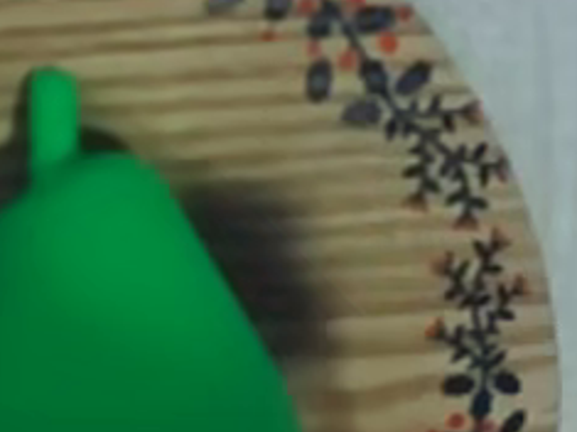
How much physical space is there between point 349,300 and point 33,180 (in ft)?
0.248

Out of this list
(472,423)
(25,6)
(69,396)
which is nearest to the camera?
(69,396)

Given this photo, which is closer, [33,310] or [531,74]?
[33,310]

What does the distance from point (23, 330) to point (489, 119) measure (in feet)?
0.409

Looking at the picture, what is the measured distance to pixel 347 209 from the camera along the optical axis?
0.648ft

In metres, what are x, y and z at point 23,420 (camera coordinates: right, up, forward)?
(-0.038, -0.030, 0.132)

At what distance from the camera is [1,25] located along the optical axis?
0.540 feet

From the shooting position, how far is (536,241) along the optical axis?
21.5 centimetres

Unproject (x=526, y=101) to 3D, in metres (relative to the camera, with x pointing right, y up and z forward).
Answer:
(0.057, 0.027, 0.221)

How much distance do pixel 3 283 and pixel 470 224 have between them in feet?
0.353

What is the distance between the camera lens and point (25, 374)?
13.4 centimetres

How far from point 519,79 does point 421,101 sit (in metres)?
0.034

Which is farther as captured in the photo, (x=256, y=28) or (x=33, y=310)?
(x=256, y=28)

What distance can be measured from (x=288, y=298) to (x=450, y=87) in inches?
2.25

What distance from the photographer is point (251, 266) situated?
193 mm

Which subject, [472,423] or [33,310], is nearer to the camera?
[33,310]

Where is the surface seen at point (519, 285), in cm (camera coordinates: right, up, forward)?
(5.4, -1.5, 21.5)

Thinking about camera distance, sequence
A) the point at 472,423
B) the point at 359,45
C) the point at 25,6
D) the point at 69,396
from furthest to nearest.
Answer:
the point at 472,423 → the point at 359,45 → the point at 25,6 → the point at 69,396

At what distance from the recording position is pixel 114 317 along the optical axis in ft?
0.453

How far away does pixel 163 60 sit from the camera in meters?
0.178

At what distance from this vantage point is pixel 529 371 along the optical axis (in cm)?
22.1

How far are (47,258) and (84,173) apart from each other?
0.059ft

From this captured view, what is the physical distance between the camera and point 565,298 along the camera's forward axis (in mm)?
236
